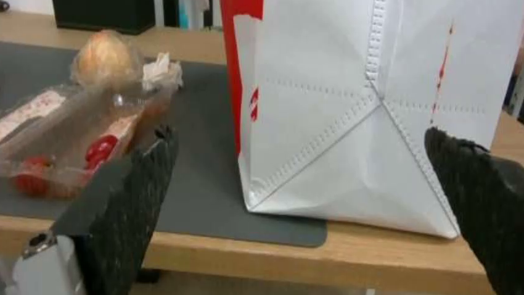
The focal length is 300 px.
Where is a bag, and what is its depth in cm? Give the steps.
Location: (374, 31)
Edges: (229, 76), (509, 76)
Size in the image = 509 - 229 = 280 px
Real size ≈ 23.2 cm
Depth = focal length × real size / size in the image = 300 × 23.2 / 280 = 24.9 cm
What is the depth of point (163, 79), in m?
0.47
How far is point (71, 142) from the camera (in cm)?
33.9
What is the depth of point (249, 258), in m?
0.26
